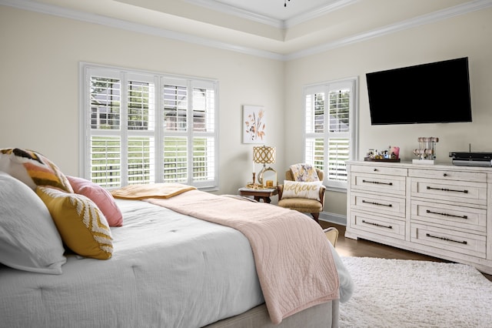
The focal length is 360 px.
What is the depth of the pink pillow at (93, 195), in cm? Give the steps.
Endpoints: (69, 175), (122, 225)
Actual size ~ 42.5 cm
Size in the image = sqrt((122 - 69)**2 + (225 - 175)**2) = 73 px
Distance from the camera = focal length * actual size / size in the image = 360 * 42.5 / 73 = 209.6 cm
